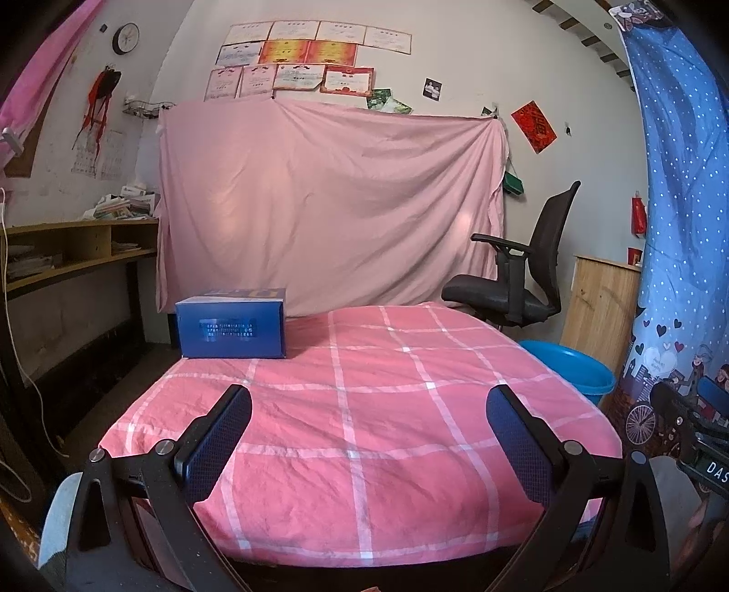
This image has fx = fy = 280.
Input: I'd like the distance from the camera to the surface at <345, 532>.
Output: The surface at <345, 532> sits about 155 mm away.
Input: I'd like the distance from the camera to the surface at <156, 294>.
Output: The surface at <156, 294> sits about 1038 mm away.
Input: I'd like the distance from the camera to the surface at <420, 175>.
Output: The surface at <420, 175> sits about 1301 mm away.
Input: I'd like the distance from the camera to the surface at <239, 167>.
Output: The surface at <239, 167> sits about 1143 mm away.
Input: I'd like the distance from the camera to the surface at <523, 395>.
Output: The surface at <523, 395> sits about 294 mm away.
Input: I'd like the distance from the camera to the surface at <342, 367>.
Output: The surface at <342, 367> sits about 342 mm away.
